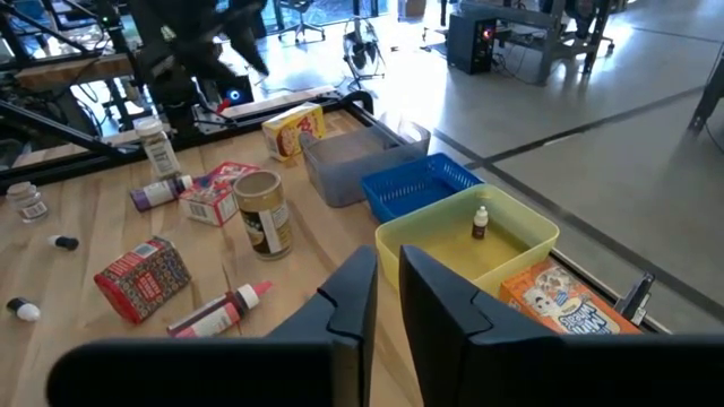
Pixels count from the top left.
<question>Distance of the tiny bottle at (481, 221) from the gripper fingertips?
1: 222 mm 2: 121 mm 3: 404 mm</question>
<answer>3</answer>
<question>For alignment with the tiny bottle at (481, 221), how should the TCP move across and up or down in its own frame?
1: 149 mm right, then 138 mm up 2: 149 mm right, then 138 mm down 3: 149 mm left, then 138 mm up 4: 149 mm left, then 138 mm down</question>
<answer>2</answer>
